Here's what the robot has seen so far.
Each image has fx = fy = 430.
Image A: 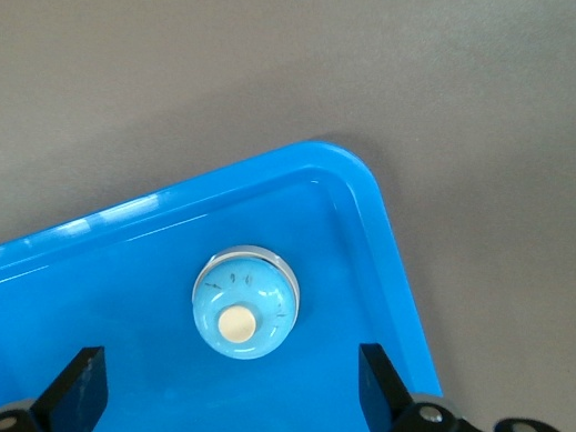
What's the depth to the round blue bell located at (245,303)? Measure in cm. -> roughly 22.8 cm
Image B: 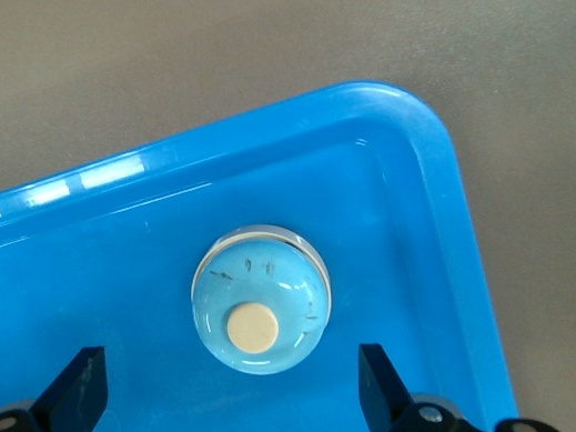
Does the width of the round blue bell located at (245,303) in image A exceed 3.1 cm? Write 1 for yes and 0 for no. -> 1
